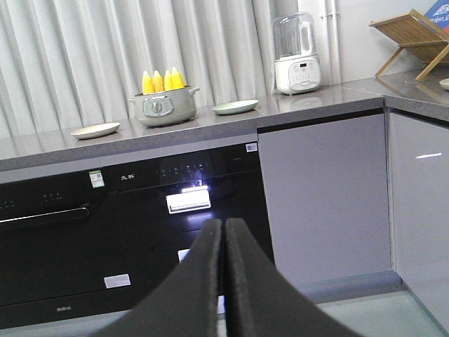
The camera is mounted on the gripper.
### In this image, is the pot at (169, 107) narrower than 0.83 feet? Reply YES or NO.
YES

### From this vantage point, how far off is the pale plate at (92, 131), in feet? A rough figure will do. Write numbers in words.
five feet

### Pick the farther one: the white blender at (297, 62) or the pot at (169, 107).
the white blender

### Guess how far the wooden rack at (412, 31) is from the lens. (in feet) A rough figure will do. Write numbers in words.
five feet

